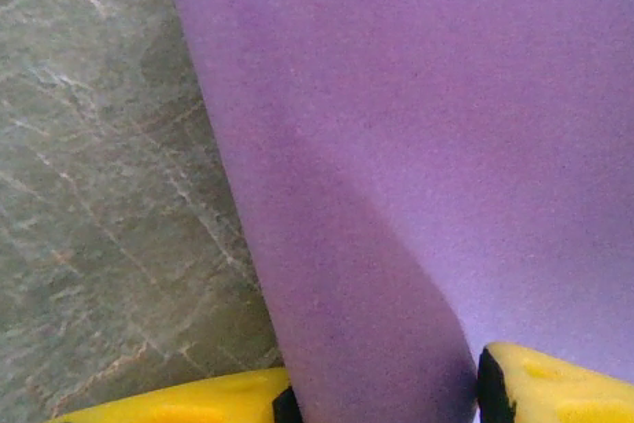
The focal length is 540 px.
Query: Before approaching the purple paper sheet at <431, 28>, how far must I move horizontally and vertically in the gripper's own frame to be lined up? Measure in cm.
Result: right 0.8 cm, then up 5.5 cm
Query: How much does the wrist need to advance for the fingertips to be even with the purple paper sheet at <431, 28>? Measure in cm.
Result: approx. 1.7 cm
